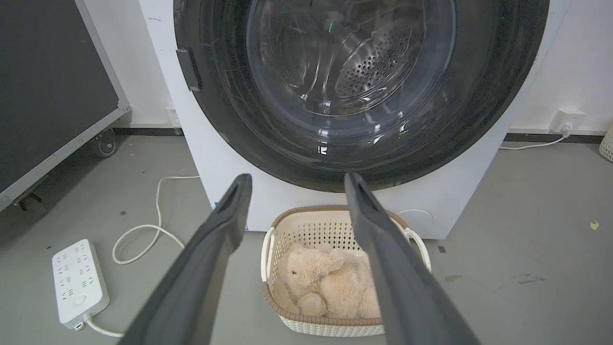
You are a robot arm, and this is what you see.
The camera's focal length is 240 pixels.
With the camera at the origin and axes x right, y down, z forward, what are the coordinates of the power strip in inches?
-20.8, 11.9, 20.8
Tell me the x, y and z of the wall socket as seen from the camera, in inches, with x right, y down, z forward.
41.6, -8.4, 35.3
